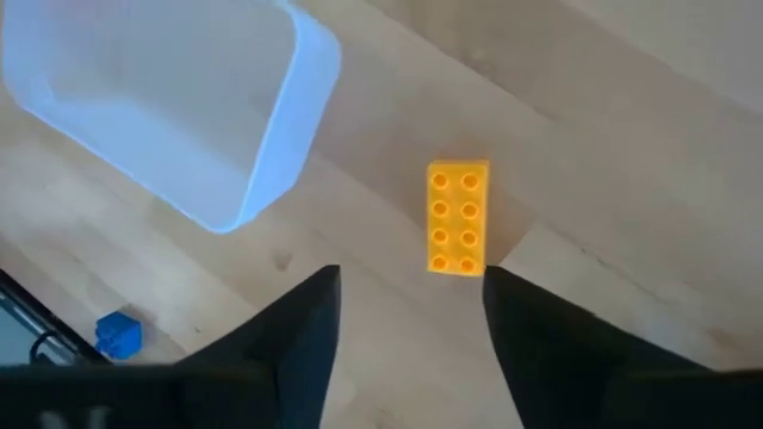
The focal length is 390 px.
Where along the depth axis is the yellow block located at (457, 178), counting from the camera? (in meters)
About 0.215 m
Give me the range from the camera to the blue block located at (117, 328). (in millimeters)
About 358 mm
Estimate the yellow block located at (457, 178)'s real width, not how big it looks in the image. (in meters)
About 0.032 m
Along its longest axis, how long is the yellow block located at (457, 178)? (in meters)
About 0.066 m
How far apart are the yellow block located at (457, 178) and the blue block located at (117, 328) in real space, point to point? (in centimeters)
About 34.5 cm
